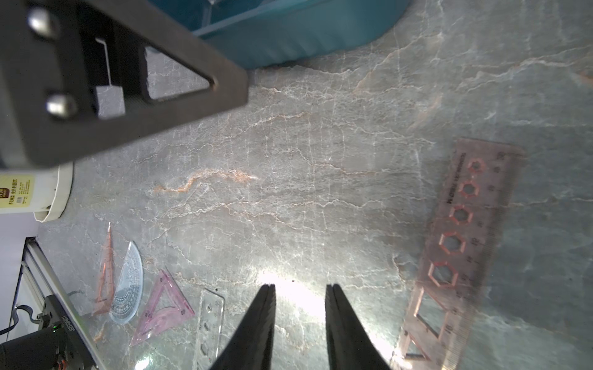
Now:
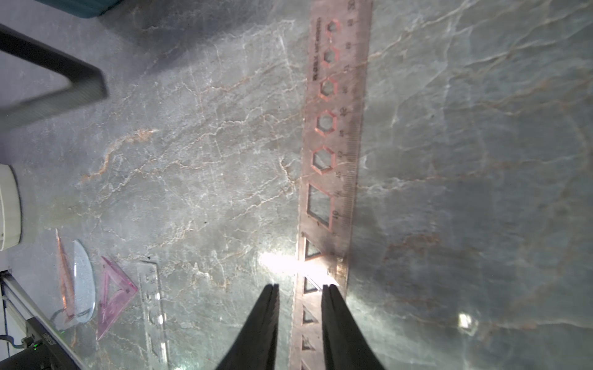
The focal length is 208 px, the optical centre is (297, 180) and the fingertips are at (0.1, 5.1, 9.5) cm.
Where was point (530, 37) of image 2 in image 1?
out of view
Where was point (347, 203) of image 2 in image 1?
[463, 323]
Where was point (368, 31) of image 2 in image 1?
[512, 182]
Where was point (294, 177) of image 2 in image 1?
[406, 277]
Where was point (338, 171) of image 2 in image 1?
[459, 291]
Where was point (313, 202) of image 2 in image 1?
[423, 307]
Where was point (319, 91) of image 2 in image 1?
[451, 213]
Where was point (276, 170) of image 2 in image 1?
[386, 263]
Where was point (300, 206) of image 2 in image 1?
[409, 307]
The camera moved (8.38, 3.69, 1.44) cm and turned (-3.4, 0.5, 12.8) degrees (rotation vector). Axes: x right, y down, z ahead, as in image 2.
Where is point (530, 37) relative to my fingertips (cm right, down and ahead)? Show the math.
In image 1: out of view, so can't triangulate
Depth by eye ≈ 8.0 cm
Right of the camera ≈ 9.0 cm
Down from the camera ≈ -5.2 cm
From the fingertips = (right, down, depth) − fingertips = (9.0, -5.2, 8.0) − (0.1, 5.1, 9.5) = (8.9, -10.3, -1.5) cm
Between the fingers? no
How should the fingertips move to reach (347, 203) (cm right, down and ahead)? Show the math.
In image 1: (463, 323)
Lens distortion: small
With the camera's turn undone = (463, 323) rotated by (3.4, -0.5, -12.8) degrees = (480, 267)
Parallax in x = 480 − 347 = 133 px
Pixels from centre = 480 − 297 = 183 px
Depth = (focal length × move right − pixels from centre × move ahead) / parallax = (208 × 8.38 − 183 × 1.44) / 133 = (1743.04 − 263.52) / 133 = 1479.52 / 133 = 11.1 cm
Right of the camera = (x − centre x) × depth / focal length = (347 − 297) × 11.1 / 208 = 2.7 cm
Down from the camera = (y − centre y) × depth / focal length = (203 − 180) × 11.1 / 208 = 1.2 cm
From the fingertips = (right, down, depth) − fingertips = (2.7, 1.2, 11.1) − (0.1, 5.1, 9.5) = (2.6, -3.9, 1.6) cm
Between the fingers? no
